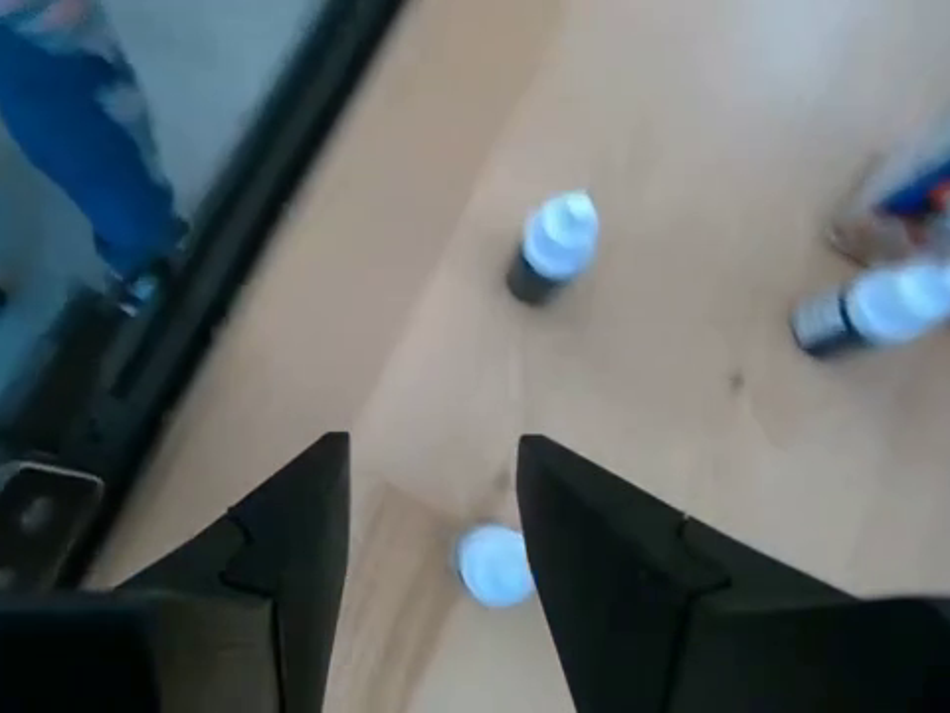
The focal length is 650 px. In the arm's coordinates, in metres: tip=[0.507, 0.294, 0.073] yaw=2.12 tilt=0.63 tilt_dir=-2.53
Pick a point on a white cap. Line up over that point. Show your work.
White cap: pixel (491, 557)
Spot straight below the gripper: (430, 492)
Offset right in the image ≈ 0.012 m
Offset up in the image ≈ -0.017 m
Image right, in the arm's axes = (cos(yaw), sin(yaw)) = (cos(2.12), sin(2.12)) = (-0.522, 0.853)
Image up, in the arm's axes = (-sin(yaw), cos(yaw)) = (-0.853, -0.522)
Move = offset right · image right + offset up · image up = 0.012 · (-0.522, 0.853) + (-0.017) · (-0.853, -0.522) = (0.008, 0.019) m
Target = tip + move = (0.507, 0.294) + (0.008, 0.019) = (0.515, 0.313) m
Length of the move = √(0.008² + 0.019²) = 0.021 m
Lined up to begin with (within 0.02 m)? 0.021 ≥ 0.02, so no
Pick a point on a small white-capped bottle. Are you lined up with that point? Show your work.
Small white-capped bottle: pixel (563, 228)
Spot straight below the gripper: (430, 492)
Offset right in the image ≈ 0.033 m
Offset up in the image ≈ 0.062 m
Image right, in the arm's axes = (cos(yaw), sin(yaw)) = (cos(2.12), sin(2.12)) = (-0.522, 0.853)
Image up, in the arm's axes = (-sin(yaw), cos(yaw)) = (-0.853, -0.522)
Move = offset right · image right + offset up · image up = 0.033 · (-0.522, 0.853) + 0.062 · (-0.853, -0.522) = (-0.070, -0.004) m
Target = tip + move = (0.507, 0.294) + (-0.070, -0.004) = (0.437, 0.290) m
Length of the move = √((-0.070)² + (-0.004)²) = 0.070 m
Lined up (within 0.02 m)? 0.070 ≥ 0.02, so no
